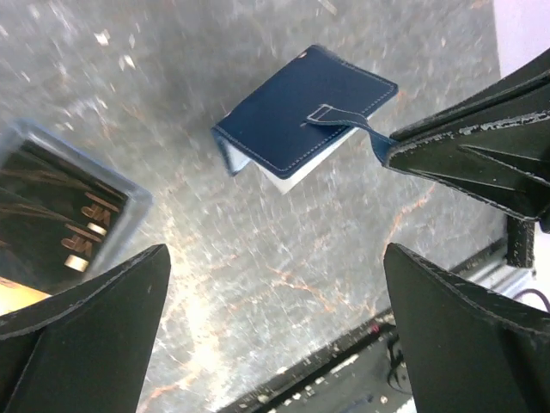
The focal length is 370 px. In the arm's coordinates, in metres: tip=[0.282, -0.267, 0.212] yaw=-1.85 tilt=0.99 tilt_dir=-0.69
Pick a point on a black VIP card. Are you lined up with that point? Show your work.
Black VIP card: at (16, 240)
Going straight down, the gripper lands at: (153, 228)
Offset right in the image ~ -0.096 m
Offset up in the image ~ -0.005 m
Image right, in the arm's axes = (cos(yaw), sin(yaw)) = (cos(-1.85), sin(-1.85)) = (-0.276, -0.961)
Image up, in the arm's axes = (-sin(yaw), cos(yaw)) = (0.961, -0.276)
Move = offset right * image right + offset up * image up = -0.096 * (-0.276, -0.961) + (-0.005) * (0.961, -0.276) = (0.022, 0.094) m
New position = tip + move = (0.282, -0.267) + (0.022, 0.094) = (0.304, -0.173) m
Length of the move = sqrt(0.022**2 + 0.094**2) = 0.097 m
Lined up (within 0.02 m)? 0.097 >= 0.02, so no
